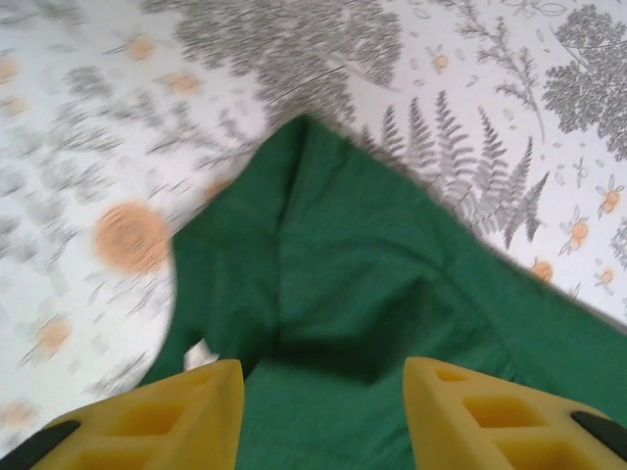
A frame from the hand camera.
Point 335,104 sits 23.2cm from the camera.
The segment joining point 333,31 and point 335,104 has a length of 4.4cm.
The picture puts point 362,117 at a depth of 23.6cm.
Point 122,347 lies at roughly 21.4cm from the camera.
The real-world distance between point 362,117 and point 222,351 is approximately 16.4cm.
